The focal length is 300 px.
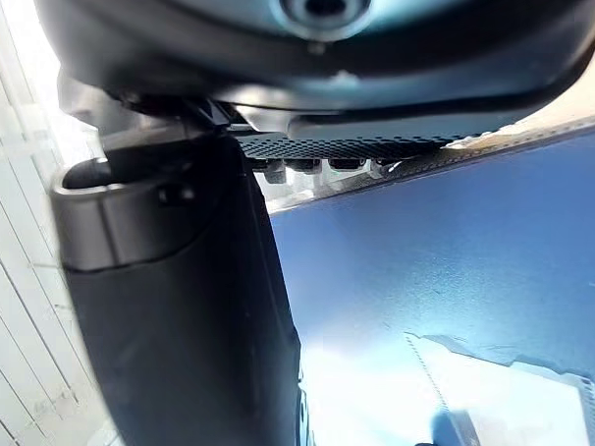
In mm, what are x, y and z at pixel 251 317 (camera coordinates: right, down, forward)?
(-10, 20, 62)

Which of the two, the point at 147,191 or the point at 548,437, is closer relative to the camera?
the point at 147,191

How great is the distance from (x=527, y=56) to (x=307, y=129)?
0.130 ft

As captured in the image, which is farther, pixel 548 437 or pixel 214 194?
pixel 548 437

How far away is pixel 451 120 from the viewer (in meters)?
0.063

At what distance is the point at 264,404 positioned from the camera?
6.6 cm

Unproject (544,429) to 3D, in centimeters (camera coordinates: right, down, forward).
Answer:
(14.1, 11.8, 16.3)

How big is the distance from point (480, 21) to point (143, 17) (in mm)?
48

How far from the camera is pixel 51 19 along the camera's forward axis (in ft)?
0.145

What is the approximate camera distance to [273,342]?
0.231ft

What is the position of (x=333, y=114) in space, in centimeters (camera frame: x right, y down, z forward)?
(0.7, -2.2, 6.1)

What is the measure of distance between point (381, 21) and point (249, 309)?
0.055m

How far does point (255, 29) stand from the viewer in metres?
0.044

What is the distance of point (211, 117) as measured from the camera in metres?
0.056

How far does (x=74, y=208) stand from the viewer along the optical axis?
0.046 metres

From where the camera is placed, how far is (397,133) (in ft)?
0.243

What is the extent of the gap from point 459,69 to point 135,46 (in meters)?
0.051

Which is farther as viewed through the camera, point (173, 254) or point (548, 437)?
point (548, 437)

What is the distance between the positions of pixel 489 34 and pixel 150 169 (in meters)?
0.057

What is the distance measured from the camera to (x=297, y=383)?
0.088m
